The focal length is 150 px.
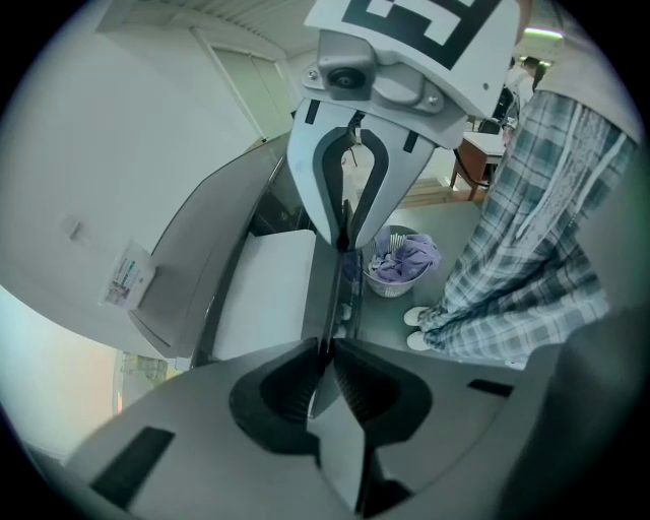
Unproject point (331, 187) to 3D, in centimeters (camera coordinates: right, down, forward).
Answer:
(0.7, -6.2, 11.7)

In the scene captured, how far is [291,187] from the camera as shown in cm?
28.9

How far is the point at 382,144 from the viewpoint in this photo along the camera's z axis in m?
0.081

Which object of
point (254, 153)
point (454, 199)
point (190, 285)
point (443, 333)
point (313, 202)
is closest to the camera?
point (313, 202)

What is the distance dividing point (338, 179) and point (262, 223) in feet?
0.459

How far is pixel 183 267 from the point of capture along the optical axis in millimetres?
200

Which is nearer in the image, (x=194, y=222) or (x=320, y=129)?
(x=320, y=129)

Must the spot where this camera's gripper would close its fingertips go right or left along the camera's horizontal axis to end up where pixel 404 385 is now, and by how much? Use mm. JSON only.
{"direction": "right", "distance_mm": 24}

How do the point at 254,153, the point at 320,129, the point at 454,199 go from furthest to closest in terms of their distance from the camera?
1. the point at 454,199
2. the point at 254,153
3. the point at 320,129

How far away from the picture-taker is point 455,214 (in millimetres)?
991

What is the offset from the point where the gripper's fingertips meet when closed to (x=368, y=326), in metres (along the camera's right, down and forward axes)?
(0.255, 0.322, 0.737)

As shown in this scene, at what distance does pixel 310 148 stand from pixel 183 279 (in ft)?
0.801

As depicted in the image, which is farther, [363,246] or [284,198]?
[284,198]

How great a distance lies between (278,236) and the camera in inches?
8.26

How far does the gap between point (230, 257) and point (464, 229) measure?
1434 mm

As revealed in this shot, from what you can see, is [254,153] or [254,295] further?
[254,153]

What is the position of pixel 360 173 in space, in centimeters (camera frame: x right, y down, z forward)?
(54.7, -134.9, 207.0)

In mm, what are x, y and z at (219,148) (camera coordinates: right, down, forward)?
(-908, -1004, 1003)

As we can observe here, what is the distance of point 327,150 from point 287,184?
205mm

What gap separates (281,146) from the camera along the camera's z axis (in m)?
0.317

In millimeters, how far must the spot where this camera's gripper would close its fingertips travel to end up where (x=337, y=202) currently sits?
105

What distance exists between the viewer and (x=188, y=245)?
232 mm

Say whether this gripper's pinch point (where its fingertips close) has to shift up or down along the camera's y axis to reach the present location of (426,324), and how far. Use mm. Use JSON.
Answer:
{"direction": "down", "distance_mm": 254}

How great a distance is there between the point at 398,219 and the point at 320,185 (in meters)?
1.219

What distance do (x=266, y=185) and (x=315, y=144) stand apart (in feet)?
0.541

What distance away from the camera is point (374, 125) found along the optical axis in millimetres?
74

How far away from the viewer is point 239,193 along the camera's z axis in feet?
0.814
